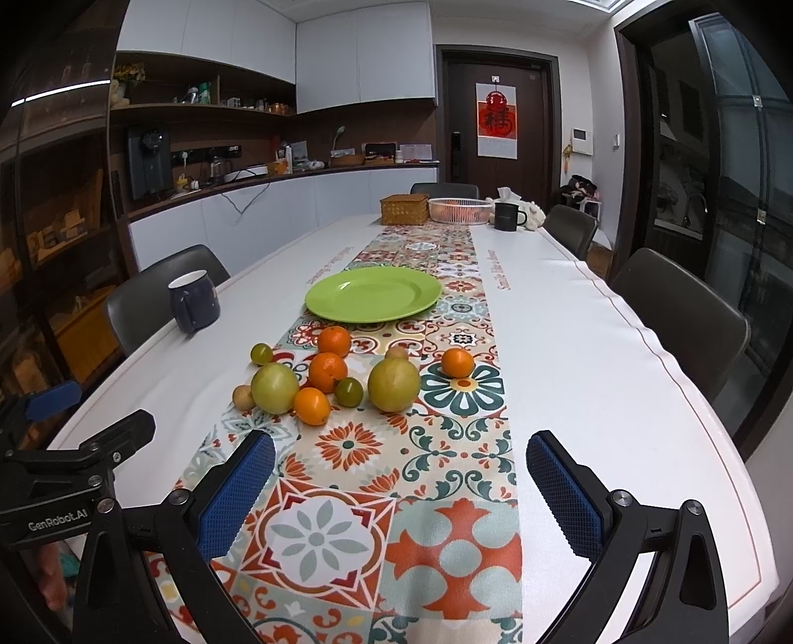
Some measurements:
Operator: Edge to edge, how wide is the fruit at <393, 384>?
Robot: The physical width of the fruit at <393, 384> comes out to 46 mm.
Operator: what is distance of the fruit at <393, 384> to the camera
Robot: The fruit at <393, 384> lies at roughly 260 mm from the camera.
